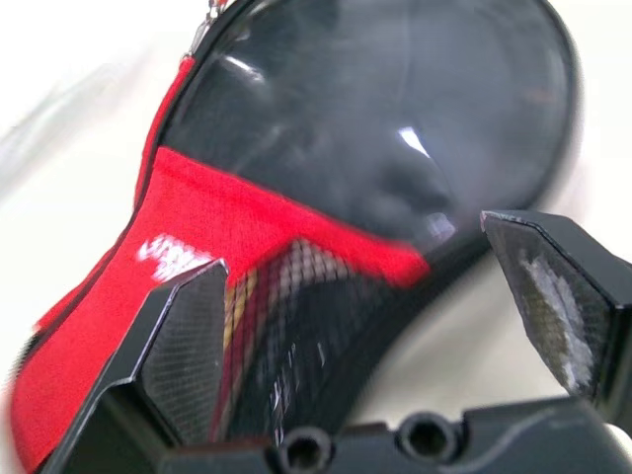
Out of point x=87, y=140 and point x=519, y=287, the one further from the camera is point x=87, y=140.
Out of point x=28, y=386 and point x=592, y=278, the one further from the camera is point x=28, y=386.
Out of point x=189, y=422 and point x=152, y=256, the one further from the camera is point x=152, y=256.
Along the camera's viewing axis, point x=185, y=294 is 7.9 cm out.
